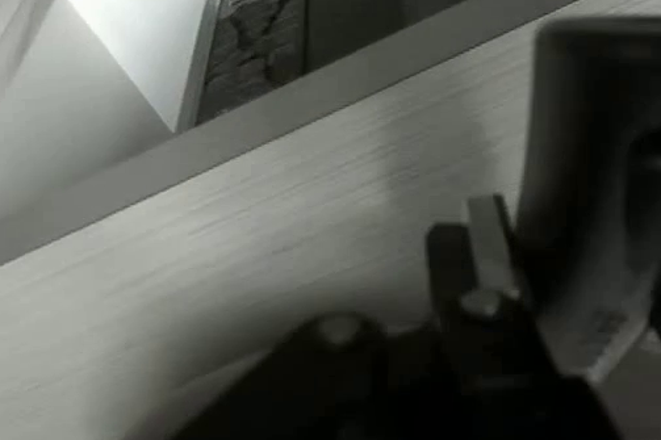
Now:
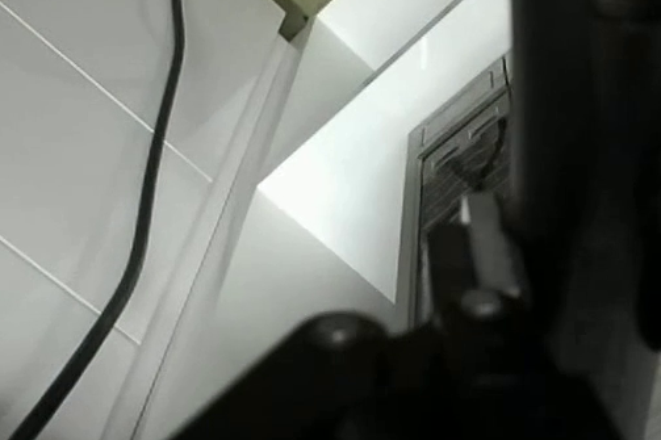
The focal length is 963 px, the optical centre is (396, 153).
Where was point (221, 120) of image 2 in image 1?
out of view
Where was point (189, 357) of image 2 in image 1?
out of view
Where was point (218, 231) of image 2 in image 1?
[17, 20]
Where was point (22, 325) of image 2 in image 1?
out of view
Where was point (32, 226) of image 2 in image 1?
out of view
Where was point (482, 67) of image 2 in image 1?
out of view
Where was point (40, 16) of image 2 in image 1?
out of view
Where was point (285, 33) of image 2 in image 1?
out of view
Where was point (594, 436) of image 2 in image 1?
on the gripper
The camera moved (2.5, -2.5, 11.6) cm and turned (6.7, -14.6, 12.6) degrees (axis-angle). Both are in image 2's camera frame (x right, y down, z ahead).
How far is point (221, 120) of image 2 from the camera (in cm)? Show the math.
Same point in image 1: out of view, so can't triangulate
Depth ≈ 82.8 cm
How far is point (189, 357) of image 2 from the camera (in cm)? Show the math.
Same point in image 1: out of view, so can't triangulate
Depth ≈ 57.8 cm
